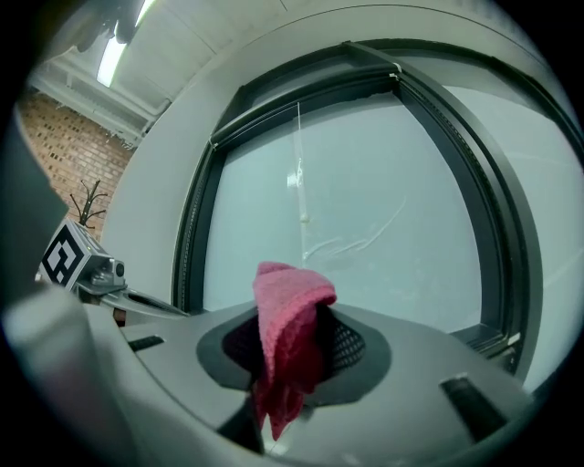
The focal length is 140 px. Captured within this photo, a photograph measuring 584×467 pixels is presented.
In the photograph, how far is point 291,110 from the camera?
1.411 feet

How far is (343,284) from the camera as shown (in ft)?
0.844

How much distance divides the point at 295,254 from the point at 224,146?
23.81 inches

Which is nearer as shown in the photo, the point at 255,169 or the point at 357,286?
the point at 357,286

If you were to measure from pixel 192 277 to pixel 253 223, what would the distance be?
0.305 metres

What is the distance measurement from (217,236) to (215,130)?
1.981 ft

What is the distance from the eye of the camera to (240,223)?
43.3cm

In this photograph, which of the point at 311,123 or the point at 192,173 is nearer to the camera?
the point at 311,123

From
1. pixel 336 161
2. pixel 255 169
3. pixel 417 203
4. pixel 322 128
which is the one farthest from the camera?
pixel 255 169

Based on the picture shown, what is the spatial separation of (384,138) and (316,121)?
248 mm

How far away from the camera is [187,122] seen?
1.622 ft

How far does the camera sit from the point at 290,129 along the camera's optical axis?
1.498ft

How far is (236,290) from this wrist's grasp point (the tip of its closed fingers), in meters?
0.334

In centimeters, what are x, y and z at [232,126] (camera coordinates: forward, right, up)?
(48.3, -26.4, 45.5)

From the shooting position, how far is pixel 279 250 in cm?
34.2

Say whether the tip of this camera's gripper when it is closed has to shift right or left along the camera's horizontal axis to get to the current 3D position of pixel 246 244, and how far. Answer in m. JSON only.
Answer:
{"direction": "left", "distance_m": 0.131}

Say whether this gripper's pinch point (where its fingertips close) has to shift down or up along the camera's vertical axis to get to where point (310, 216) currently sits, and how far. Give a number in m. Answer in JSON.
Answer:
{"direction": "up", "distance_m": 0.088}

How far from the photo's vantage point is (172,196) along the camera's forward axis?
0.456 meters

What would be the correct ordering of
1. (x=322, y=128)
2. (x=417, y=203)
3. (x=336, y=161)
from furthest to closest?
(x=322, y=128), (x=336, y=161), (x=417, y=203)

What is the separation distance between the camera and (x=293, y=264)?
316 millimetres

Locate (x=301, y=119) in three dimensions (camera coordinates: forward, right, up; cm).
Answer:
(44.6, 3.2, 42.9)

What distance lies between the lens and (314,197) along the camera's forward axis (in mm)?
338

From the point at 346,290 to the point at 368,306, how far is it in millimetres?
53

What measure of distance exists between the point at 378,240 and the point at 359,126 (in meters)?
0.343

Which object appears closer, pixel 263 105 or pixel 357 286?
pixel 357 286

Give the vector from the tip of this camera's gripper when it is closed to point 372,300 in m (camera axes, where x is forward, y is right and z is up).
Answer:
(0.118, 0.158, -0.079)

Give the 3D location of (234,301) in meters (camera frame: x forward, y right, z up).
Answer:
(0.365, -0.173, -0.209)
